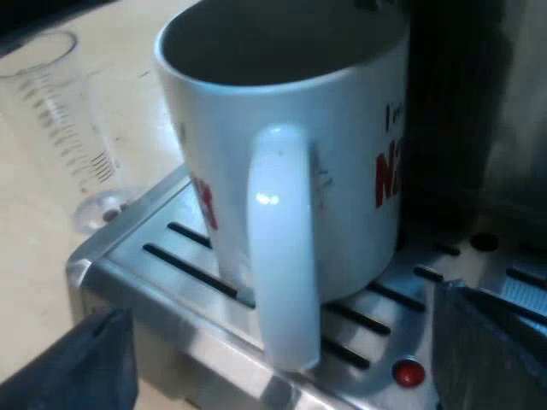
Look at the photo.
**depth from camera for point (32, 217)
Options: 36 centimeters | 64 centimeters**
36 centimeters

**What's the distance from my viewpoint to point (165, 80)?
Options: 16 centimeters | 11 centimeters**
16 centimeters

**What's the distance from my viewpoint to point (522, 84)?
Options: 20 centimeters | 89 centimeters | 42 centimeters | 189 centimeters**
20 centimeters

**Report the depth value at point (111, 107).
Options: 45 centimeters | 67 centimeters | 30 centimeters**
45 centimeters

**Tell me whether point (179, 166) is closer to the camera than point (508, 144).
Options: No | Yes**
No

